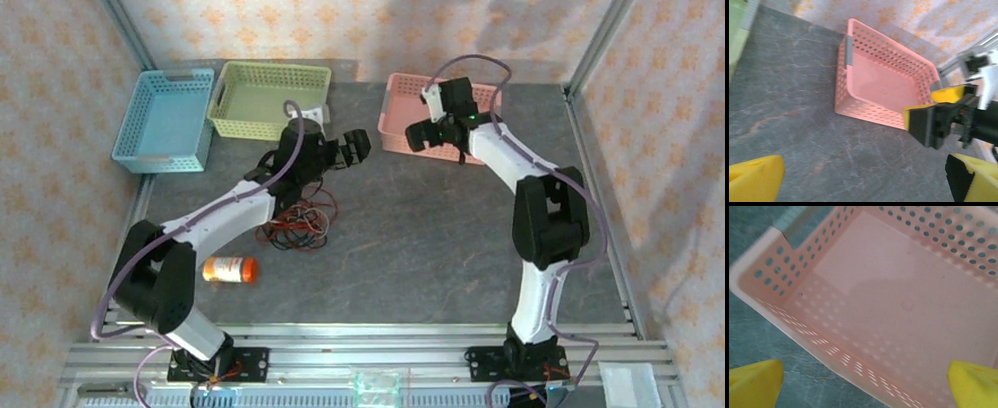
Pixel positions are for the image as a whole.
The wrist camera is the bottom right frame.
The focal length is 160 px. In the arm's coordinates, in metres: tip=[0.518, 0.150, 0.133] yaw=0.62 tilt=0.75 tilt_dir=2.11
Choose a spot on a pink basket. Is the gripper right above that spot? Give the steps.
Pink basket: at (792, 264)
Where the gripper would land: (859, 361)
Gap right in the picture ≈ -0.078 m
Gap up in the picture ≈ 0.104 m
Picture right, in the arm's axes = (cos(yaw), sin(yaw)) = (cos(0.62), sin(0.62)) = (0.814, 0.581)
Picture up, in the arm's axes = (-sin(yaw), cos(yaw)) = (-0.581, 0.814)
Move = gap right × picture right + gap up × picture up = -0.078 × (0.814, 0.581) + 0.104 × (-0.581, 0.814) = (-0.124, 0.039) m
New position = tip + move = (0.518, 0.150) + (-0.124, 0.039) = (0.394, 0.189) m
Distance to move = √((-0.124)² + 0.039²) = 0.130 m
Lined up (within 0.02 m)? 0.130 ≥ 0.02, so no
